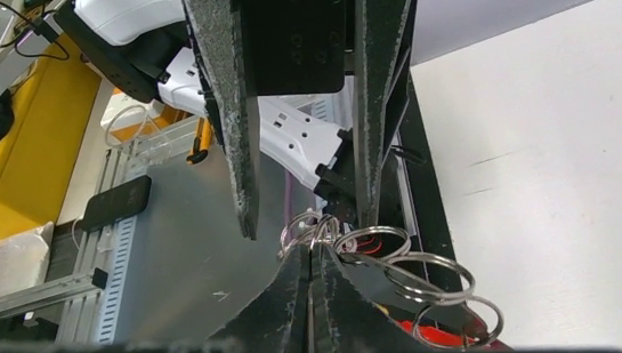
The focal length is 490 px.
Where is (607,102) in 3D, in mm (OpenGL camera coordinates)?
(350, 87, -576)

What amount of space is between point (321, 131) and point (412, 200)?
0.165 meters

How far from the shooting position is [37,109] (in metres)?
2.347

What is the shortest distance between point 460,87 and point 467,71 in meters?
0.030

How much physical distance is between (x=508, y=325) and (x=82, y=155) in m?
2.437

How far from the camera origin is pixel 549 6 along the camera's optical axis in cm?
72.4

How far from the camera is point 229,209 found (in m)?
0.752

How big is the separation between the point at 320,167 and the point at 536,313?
26.3 centimetres

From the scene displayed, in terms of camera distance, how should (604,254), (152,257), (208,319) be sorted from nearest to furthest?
(604,254)
(208,319)
(152,257)

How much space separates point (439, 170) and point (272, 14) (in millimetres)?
479

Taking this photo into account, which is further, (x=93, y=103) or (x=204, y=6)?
(x=93, y=103)

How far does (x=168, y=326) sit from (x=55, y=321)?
0.244 m

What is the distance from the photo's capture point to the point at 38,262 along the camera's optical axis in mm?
2167

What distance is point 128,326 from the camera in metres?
0.715

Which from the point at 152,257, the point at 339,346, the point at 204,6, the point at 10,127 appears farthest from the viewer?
the point at 10,127

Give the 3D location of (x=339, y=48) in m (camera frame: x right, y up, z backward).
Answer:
(0.011, 0.049, -0.191)

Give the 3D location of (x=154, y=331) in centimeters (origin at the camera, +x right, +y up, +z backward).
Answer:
(-22.0, -21.9, -68.7)

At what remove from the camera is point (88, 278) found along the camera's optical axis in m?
0.780

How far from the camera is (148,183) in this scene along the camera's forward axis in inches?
33.94

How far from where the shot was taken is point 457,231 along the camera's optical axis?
1.868 ft

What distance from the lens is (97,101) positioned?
8.781 ft

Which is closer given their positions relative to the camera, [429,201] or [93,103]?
[429,201]

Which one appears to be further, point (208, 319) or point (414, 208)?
point (208, 319)
